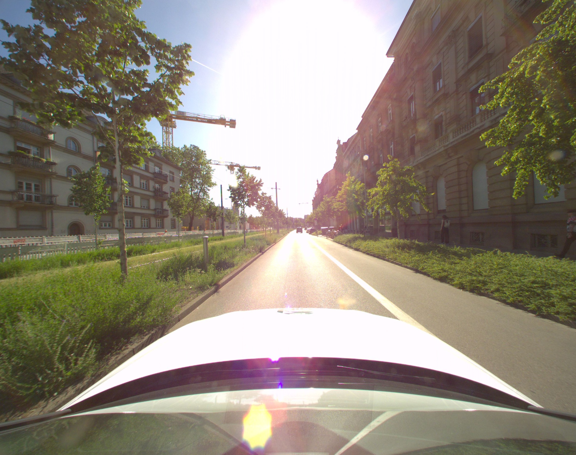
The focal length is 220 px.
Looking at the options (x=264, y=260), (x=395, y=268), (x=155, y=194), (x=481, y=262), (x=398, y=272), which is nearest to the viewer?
(x=481, y=262)

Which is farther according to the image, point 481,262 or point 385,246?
point 385,246

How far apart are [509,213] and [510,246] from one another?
5.19 ft

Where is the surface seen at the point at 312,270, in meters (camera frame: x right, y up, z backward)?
(0.75, -1.60, -7.95)

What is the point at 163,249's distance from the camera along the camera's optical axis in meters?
18.7

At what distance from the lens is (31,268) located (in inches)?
368

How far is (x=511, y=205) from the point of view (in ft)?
34.5

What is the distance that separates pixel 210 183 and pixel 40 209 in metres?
32.8

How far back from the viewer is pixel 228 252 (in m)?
11.0

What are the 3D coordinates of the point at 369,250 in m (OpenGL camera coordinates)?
(4.50, -1.39, -12.54)

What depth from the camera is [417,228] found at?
1898cm

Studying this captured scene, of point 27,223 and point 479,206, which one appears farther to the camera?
point 27,223

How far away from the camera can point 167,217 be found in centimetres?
4033

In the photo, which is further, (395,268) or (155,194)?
(155,194)

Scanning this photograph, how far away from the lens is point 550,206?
9136 mm

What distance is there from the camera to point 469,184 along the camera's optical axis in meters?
13.3

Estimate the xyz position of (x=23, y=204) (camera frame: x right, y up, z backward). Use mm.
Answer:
(-23846, 1935, -19097)

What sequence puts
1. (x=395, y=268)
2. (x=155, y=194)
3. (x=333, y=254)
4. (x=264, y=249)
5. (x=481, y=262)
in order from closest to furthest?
(x=481, y=262)
(x=395, y=268)
(x=333, y=254)
(x=264, y=249)
(x=155, y=194)

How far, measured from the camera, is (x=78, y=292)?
11.6 feet

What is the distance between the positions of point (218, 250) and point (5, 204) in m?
22.5

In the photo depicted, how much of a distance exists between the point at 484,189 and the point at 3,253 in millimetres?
25203

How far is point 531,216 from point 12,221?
36.5 metres

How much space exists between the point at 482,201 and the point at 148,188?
141 feet
